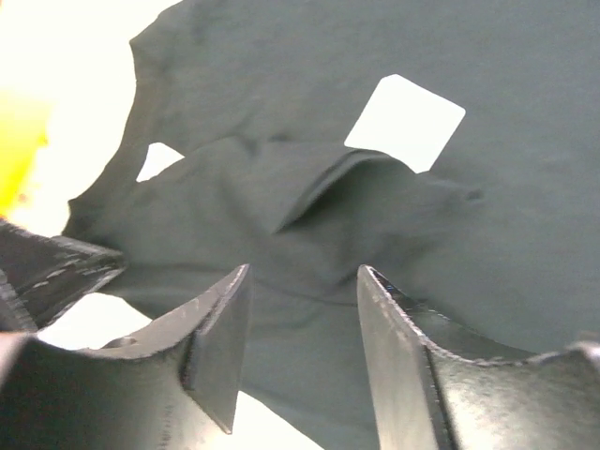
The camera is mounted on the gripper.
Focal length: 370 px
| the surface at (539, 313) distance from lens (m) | 0.214 |
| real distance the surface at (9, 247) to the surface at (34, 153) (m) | 0.132 |
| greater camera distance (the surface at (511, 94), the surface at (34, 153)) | surface at (34, 153) |
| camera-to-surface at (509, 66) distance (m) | 0.211 |
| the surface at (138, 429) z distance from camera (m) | 0.059 |
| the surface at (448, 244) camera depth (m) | 0.225 |
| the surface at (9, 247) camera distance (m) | 0.205 |
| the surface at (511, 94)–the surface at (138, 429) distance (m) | 0.239 |
